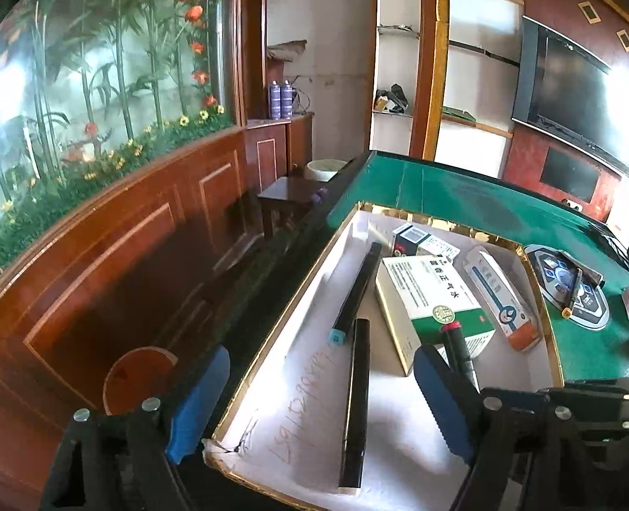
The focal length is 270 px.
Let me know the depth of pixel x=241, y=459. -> Close to 13.7cm.
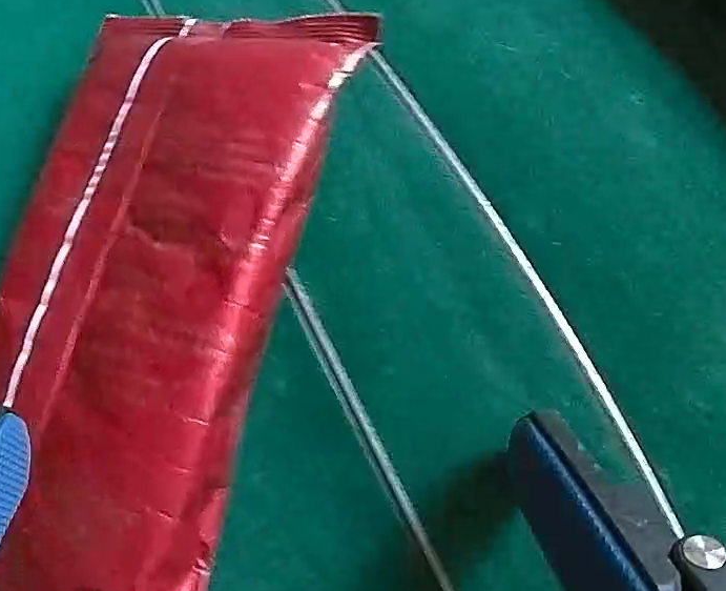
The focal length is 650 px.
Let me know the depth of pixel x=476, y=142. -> Close to 14.8cm.
